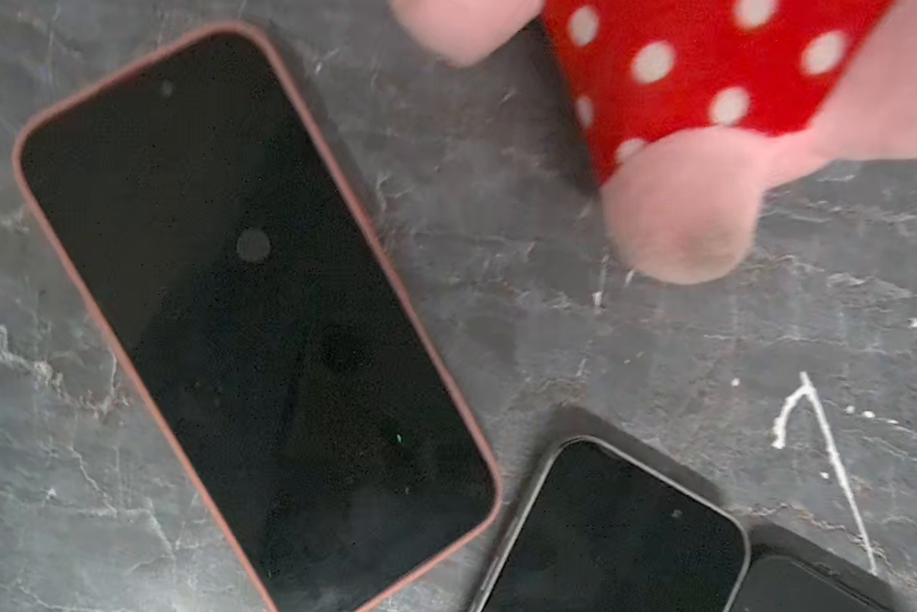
For the matte salmon-pink case seen at x=413, y=564, the width is 7 cm.
The real width of the phone seen at x=257, y=327 is roughly 7 cm.
Seen from the camera, the phone seen at x=257, y=327 lies at a depth of 17 cm.
